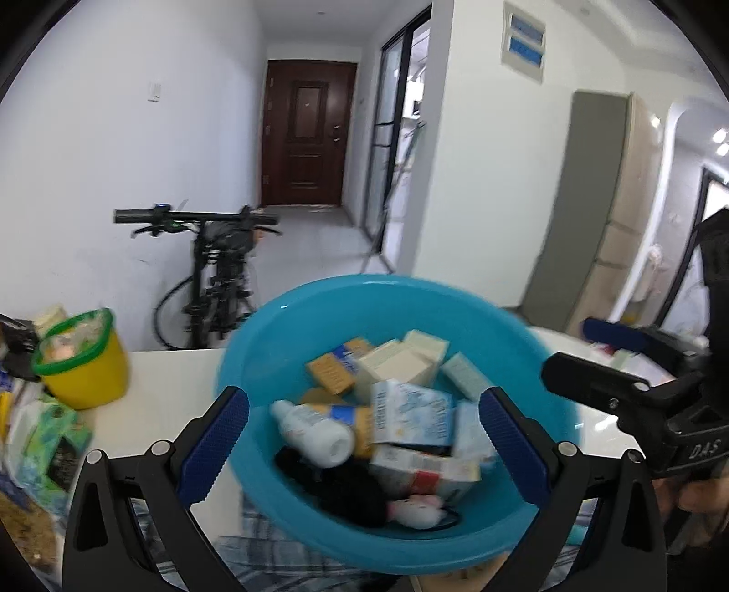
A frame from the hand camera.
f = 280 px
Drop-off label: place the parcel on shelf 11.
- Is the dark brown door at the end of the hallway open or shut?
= The brown door is shut.
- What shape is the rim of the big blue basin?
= Round
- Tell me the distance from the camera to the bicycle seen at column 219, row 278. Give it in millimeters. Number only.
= 1070
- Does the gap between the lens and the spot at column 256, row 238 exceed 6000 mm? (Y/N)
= N.
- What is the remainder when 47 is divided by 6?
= The remainder is 5, because 6 times 7 is 42.
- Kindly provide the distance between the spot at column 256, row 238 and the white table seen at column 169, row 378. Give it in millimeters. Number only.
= 2610
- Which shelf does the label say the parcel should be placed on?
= Shelf 11
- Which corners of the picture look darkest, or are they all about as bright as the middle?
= All the corners are dark, with black rounded edges around the view.
